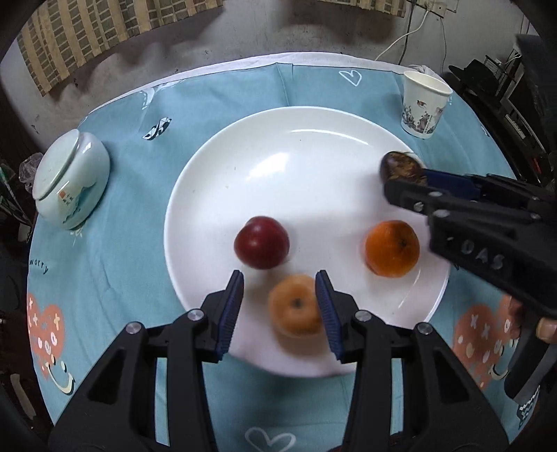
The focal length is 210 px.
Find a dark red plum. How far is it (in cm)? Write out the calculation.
Pixel: (261, 242)
Edge pixels: (242, 227), (283, 261)
Apparent size = √((283 − 242)² + (261 − 227)²) = 53 px
True size ≈ 3.8 cm
Depth = focal length × true size / apparent size = 210 × 3.8 / 53 = 15.1 cm
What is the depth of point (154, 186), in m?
0.207
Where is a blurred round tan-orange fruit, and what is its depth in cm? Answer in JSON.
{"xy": [296, 310], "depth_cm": 12.2}
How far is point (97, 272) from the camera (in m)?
0.165
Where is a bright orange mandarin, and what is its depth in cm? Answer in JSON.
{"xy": [391, 248], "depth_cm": 13.7}
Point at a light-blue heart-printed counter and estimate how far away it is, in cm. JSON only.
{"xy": [139, 216], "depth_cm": 19.4}
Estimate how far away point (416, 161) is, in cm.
13.2
